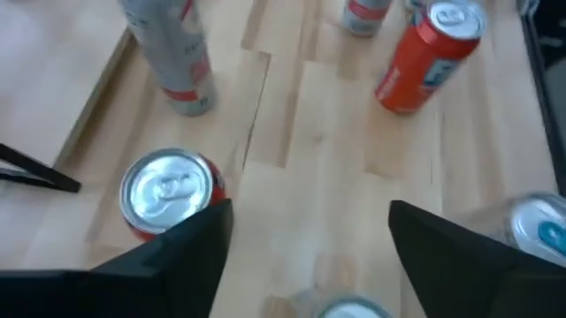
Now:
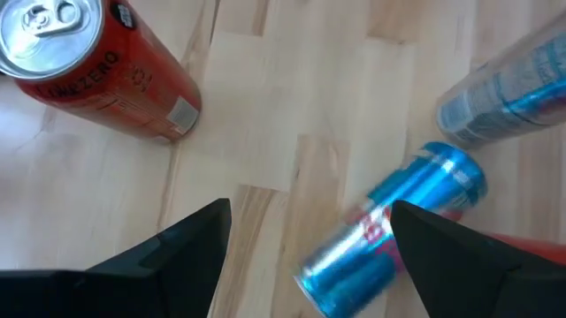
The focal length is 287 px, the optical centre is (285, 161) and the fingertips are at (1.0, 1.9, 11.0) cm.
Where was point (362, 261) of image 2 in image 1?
out of view
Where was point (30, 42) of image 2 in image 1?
[156, 204]
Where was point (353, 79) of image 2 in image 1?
[356, 206]
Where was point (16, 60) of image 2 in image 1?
[142, 215]
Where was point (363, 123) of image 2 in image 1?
[366, 243]
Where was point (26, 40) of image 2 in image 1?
[153, 201]
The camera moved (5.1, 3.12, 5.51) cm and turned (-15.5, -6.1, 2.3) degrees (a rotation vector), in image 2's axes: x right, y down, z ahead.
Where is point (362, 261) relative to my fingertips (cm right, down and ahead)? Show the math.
In image 1: out of view, so can't triangulate
Estimated depth: about 16.8 cm
Right of the camera = (x - centre x) * depth / focal length = (362 - 285) * 16.8 / 287 = 4.5 cm
Down from the camera = (y - centre y) * depth / focal length = (261 - 161) * 16.8 / 287 = 5.9 cm
Offset = (right, down, depth) - fingertips = (4.5, 5.9, 16.8) - (1.0, 1.9, 11.0) = (3.5, 4.0, 5.8) cm
Would closing now pinch that exact spot? no
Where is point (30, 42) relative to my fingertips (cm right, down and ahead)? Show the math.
In image 1: (156, 204)
Lens distortion: small
Without the rotation = (156, 204) rotated by (15.5, 6.1, -2.3) degrees = (192, 130)
Disparity in x = 192 - 30 = 162 px
Pixels from centre = 192 - 285 = -93 px
Depth = (focal length * move right - pixels from centre * move ahead) / disparity = (287 * 5.1 - (-93) * 5.51) / 162 = (1463.7 - (-512.43)) / 162 = 1976.13 / 162 = 12.2 cm
Right of the camera: about -11.0 cm
Down from the camera: about -5.1 cm
Offset = (right, down, depth) - fingertips = (-11.0, -5.1, 12.2) - (1.0, 1.9, 11.0) = (-12.0, -7.0, 1.2) cm
Would closing now pinch that exact spot? no
